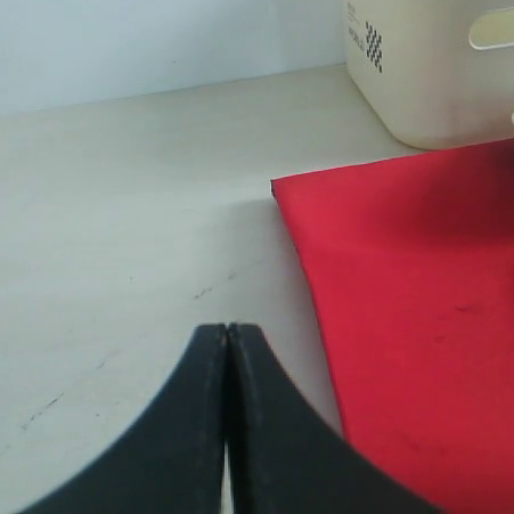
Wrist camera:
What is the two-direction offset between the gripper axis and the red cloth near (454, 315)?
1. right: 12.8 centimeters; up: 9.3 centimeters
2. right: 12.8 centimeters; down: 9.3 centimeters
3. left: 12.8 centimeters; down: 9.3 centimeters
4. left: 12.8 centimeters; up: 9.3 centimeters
2
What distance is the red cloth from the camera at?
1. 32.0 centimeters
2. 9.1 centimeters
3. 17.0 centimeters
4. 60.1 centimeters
1
